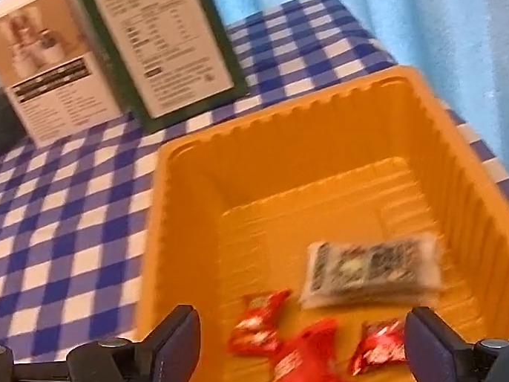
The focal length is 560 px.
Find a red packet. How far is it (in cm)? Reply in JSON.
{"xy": [256, 333], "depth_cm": 33.3}
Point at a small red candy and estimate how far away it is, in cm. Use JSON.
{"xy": [305, 377], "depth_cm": 28.4}
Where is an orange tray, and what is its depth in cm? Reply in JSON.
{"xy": [367, 158], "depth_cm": 44.5}
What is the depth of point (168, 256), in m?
0.348
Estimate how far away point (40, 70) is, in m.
0.617
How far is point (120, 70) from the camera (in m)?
0.552
